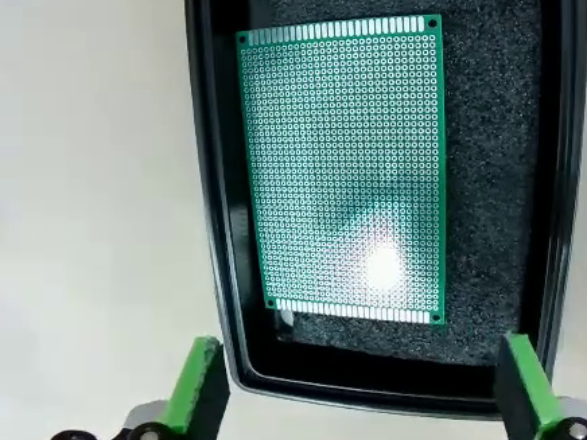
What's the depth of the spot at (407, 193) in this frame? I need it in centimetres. 18.0 cm
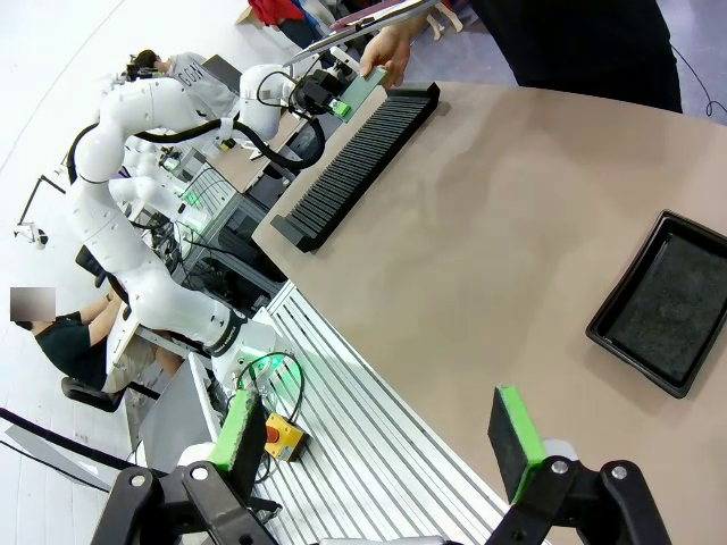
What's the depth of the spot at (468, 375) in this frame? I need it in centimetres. 50.3 cm
